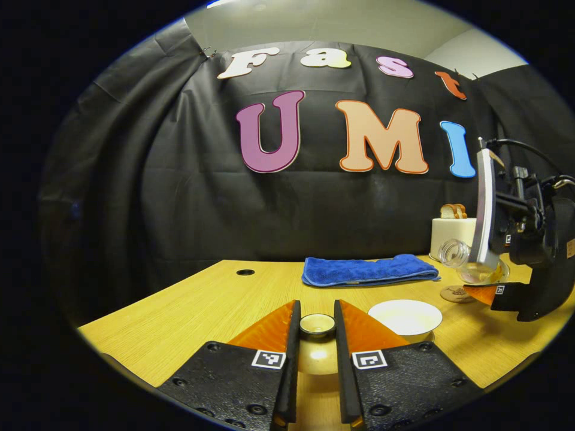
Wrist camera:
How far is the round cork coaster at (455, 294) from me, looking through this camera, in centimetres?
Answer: 22.5 centimetres
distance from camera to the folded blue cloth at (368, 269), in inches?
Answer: 16.1 inches
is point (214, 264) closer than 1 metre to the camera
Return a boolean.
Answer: True
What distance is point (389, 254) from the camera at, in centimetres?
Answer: 57.5 centimetres
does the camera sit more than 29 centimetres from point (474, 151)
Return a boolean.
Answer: True
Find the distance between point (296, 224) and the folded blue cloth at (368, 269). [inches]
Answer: 11.7 inches
